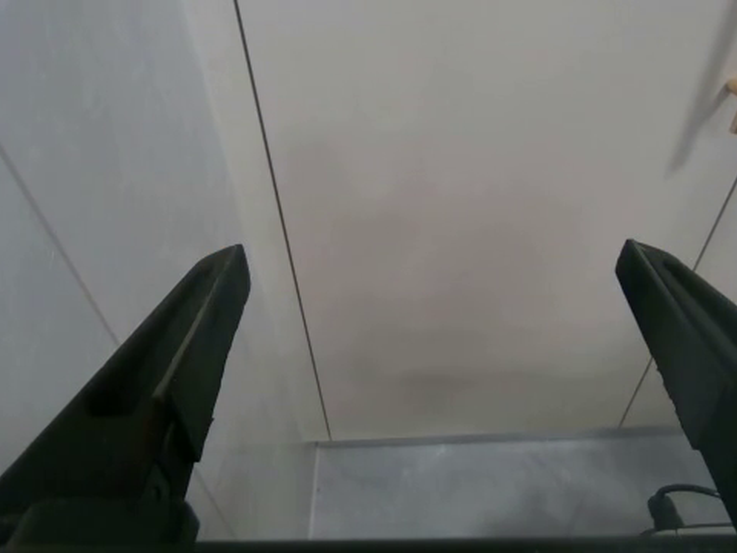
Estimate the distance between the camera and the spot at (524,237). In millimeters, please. 425 mm
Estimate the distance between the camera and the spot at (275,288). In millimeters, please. 467 mm
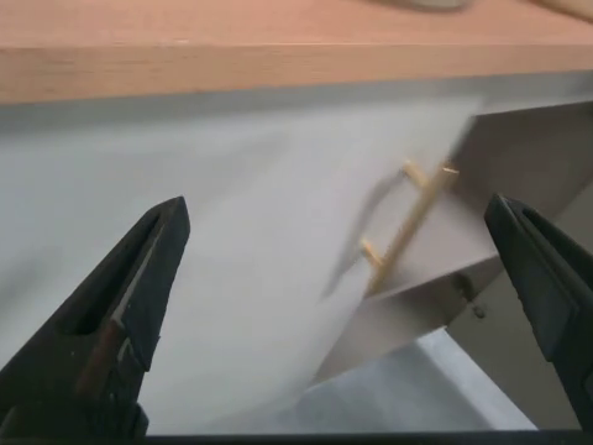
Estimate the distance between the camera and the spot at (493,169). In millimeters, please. 691 mm
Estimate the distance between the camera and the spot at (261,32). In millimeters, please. 122 mm
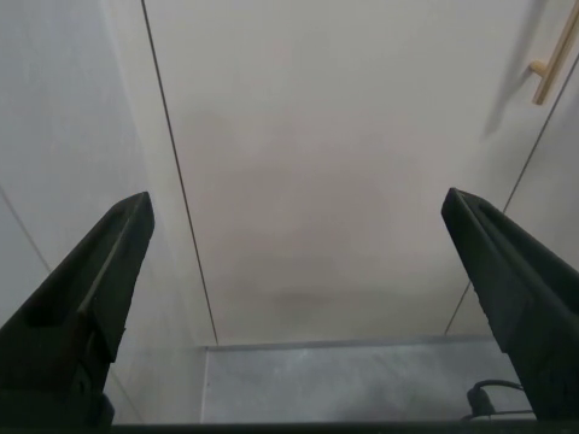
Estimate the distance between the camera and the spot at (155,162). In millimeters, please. 394 mm
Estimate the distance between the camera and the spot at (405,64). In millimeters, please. 348 mm
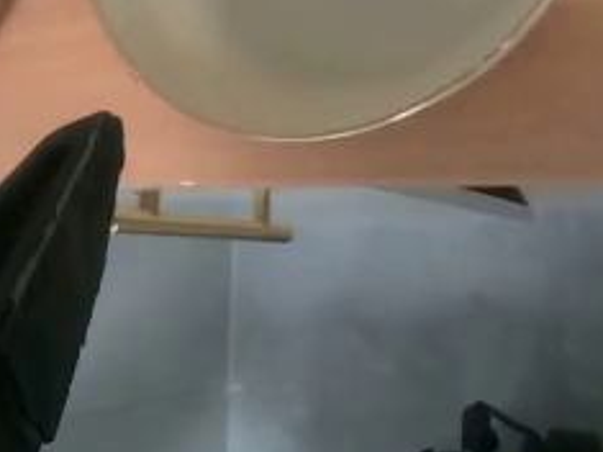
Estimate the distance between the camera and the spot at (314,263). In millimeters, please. 1068 mm
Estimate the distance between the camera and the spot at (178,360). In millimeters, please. 1017 mm
